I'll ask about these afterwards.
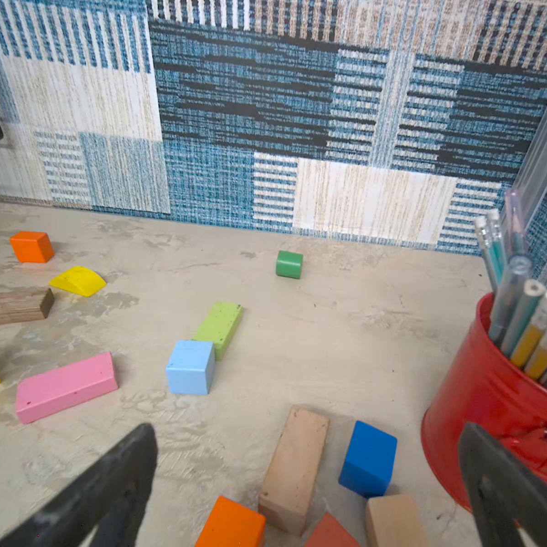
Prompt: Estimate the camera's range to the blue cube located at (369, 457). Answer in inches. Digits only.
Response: 8

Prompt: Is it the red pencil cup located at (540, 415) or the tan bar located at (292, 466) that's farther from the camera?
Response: tan bar

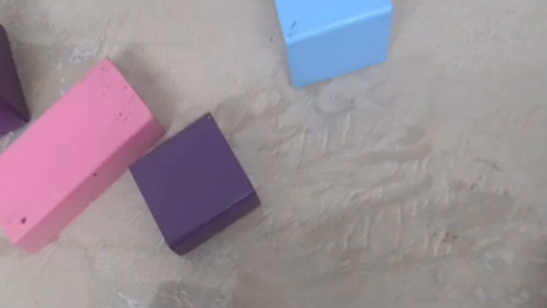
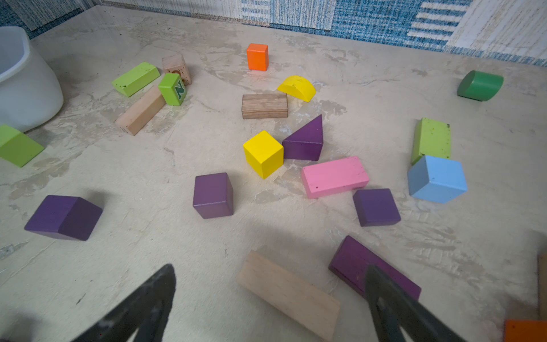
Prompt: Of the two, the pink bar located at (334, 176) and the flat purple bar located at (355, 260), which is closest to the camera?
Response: flat purple bar

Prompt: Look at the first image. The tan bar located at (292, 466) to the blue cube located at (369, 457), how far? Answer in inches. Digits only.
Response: 2

